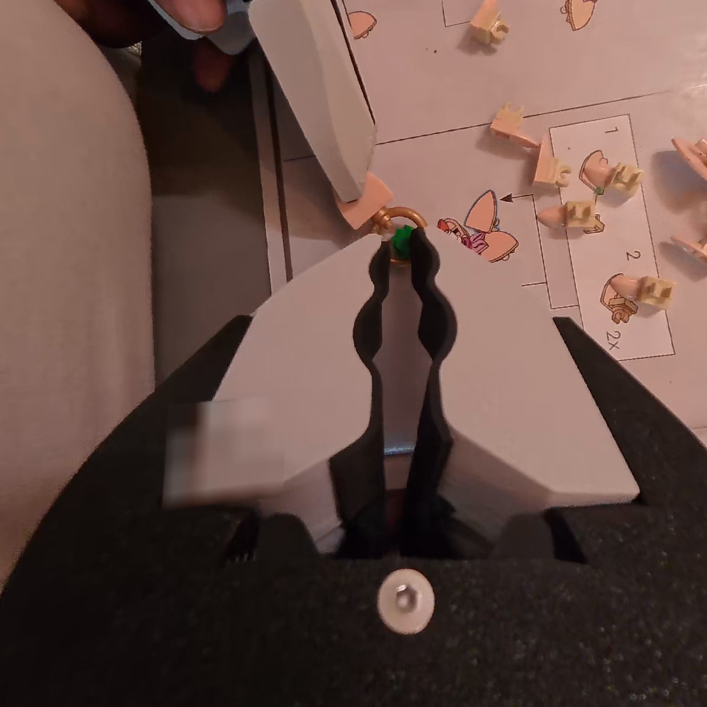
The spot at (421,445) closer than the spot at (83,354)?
No.

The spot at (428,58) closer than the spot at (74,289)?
No.

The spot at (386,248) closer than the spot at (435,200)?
Yes.

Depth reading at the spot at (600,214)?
Approx. 13.2 cm.

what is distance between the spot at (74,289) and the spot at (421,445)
Approx. 10.2 cm.

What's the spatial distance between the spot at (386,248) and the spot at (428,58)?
Approx. 7.7 cm.

